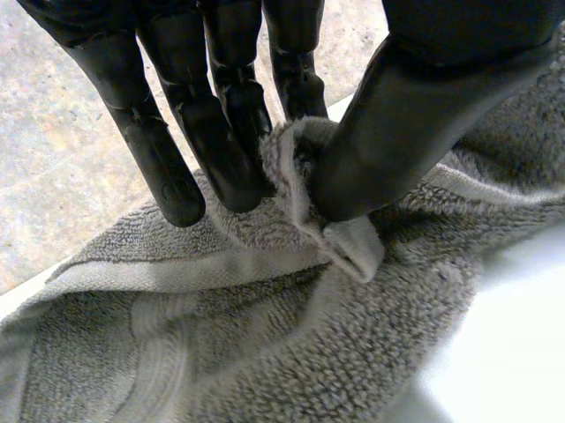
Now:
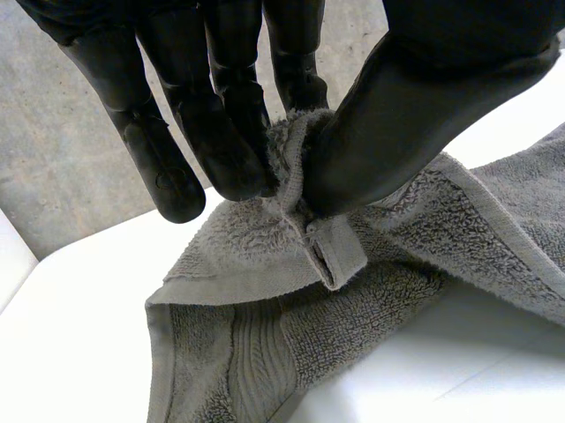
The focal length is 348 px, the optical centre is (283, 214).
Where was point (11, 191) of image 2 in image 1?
out of view
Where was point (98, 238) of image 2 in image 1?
[26, 288]
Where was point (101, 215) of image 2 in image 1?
[28, 259]
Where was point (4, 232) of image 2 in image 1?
out of view
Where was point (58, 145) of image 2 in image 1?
out of view
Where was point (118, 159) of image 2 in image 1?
[38, 187]
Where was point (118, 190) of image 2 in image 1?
[45, 225]
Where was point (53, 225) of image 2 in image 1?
out of view
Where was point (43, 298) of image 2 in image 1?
out of view
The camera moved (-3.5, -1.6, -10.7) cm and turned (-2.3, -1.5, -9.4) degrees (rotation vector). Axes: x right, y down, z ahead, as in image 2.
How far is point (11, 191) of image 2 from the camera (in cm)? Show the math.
Same point in image 1: out of view, so can't triangulate
Depth ≈ 55.7 cm
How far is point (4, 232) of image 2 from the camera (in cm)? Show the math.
Same point in image 1: out of view, so can't triangulate
Depth ≈ 53.4 cm
